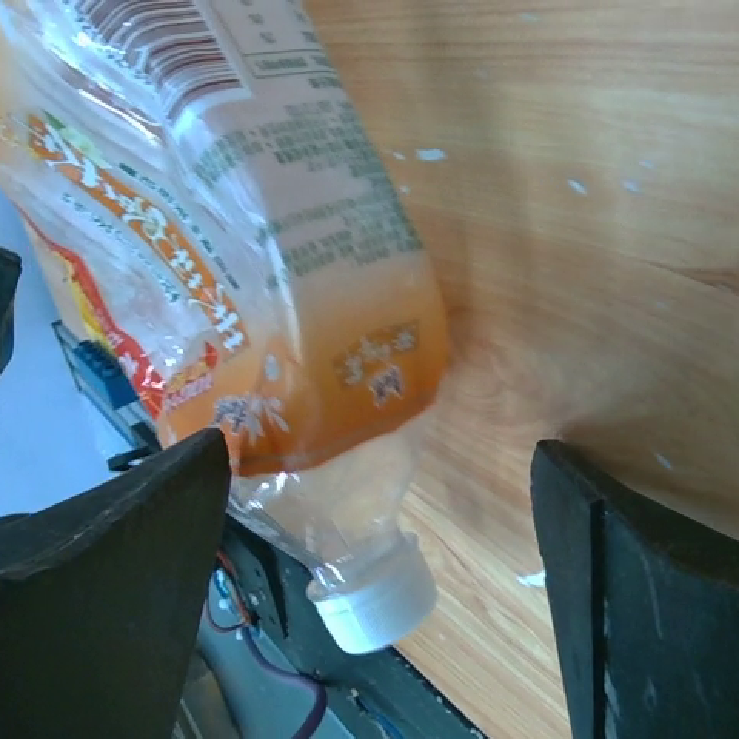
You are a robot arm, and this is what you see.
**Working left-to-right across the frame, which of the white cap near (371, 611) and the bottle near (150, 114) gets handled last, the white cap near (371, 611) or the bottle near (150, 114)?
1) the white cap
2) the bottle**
1)

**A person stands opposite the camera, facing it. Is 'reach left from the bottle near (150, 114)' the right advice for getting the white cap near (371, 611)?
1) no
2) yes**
2)

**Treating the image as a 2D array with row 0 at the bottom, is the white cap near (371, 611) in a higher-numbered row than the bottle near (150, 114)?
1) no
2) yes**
1)

